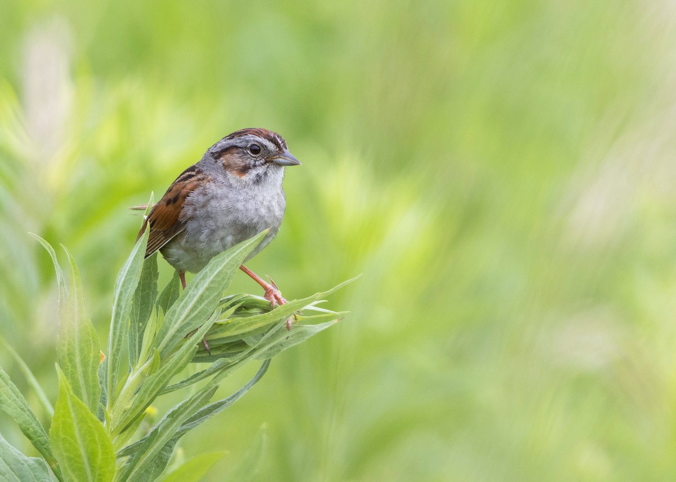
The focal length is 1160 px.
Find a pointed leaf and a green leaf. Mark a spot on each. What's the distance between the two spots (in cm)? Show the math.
Pointed leaf: at (79, 344), depth ≈ 44.1 cm
Green leaf: at (123, 312), depth ≈ 45.0 cm
Gap across the image ≈ 1.9 cm
Depth gap = 45.0 − 44.1 = 0.9 cm
Straight-line distance = √(gap across the image² + depth gap²) = √(1.9² + 0.9²) = 2.1 cm
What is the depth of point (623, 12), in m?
0.657
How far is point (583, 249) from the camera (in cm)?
61.3
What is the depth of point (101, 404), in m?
0.454
